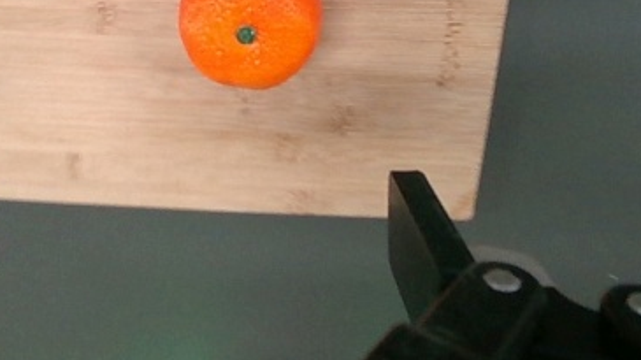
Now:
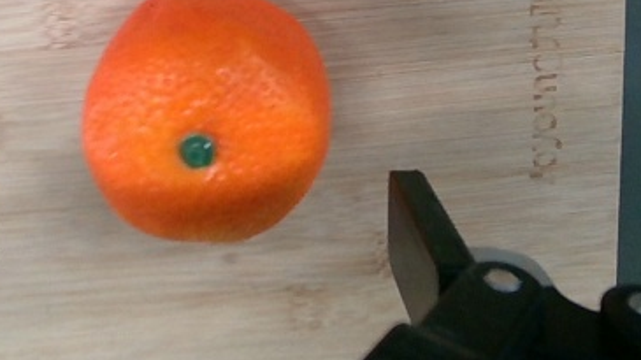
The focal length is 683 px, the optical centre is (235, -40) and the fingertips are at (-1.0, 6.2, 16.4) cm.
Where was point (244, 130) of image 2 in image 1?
[273, 27]
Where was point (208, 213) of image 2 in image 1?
[246, 68]
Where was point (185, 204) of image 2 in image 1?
[235, 62]
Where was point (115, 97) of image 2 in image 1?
[204, 0]
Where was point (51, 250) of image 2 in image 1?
[135, 92]
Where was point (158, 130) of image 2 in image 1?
[227, 21]
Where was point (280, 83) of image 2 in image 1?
[295, 4]
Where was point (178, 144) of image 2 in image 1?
[236, 30]
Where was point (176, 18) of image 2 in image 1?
out of view
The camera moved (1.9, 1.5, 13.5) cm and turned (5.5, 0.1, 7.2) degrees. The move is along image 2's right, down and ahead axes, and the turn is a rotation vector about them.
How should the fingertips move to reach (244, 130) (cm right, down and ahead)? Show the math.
Same point in image 1: (273, 27)
Lens distortion: too large to triangulate
Estimated depth ≈ 16.6 cm
Right of the camera = (x − centre x) × depth ÷ focal length = (244 − 235) × 16.6 ÷ 683 = 0.2 cm
Down from the camera = (y − centre y) × depth ÷ focal length = (130 − (-40)) × 16.6 ÷ 683 = 4.1 cm
From the fingertips = (right, down, depth) − fingertips = (0.2, 4.1, 16.6) − (-1.0, 6.2, 16.4) = (1.2, -2.1, 0.2) cm
Is that point where the fingertips would close? no
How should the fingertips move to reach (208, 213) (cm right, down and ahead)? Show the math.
Same point in image 1: (246, 68)
Lens distortion: small
Corrected for the turn = (246, 68) rotated by (-5.5, -0.1, -7.2) degrees = (263, 134)
Disparity in y = 134 − 213 = -79 px
Pixels from centre = 134 − (-40) = 174 px
Depth = (focal length × move down − pixels from centre × move ahead) ÷ disparity = (683 × 1.5 − 174 × 13.5) ÷ (-79) = (1024.5 − 2349) ÷ (-79) = -1324.5 ÷ (-79) = 16.8 cm
Right of the camera = (x − centre x) × depth ÷ focal length = (208 − 235) × 16.8 ÷ 683 = -0.7 cm
Down from the camera = (y − centre y) × depth ÷ focal length = (213 − (-40)) × 16.8 ÷ 683 = 6.2 cm
From the fingertips = (right, down, depth) − fingertips = (-0.7, 6.2, 16.8) − (-1.0, 6.2, 16.4) = (0.3, 0.0, 0.4) cm
Is that point where the fingertips would close? yes
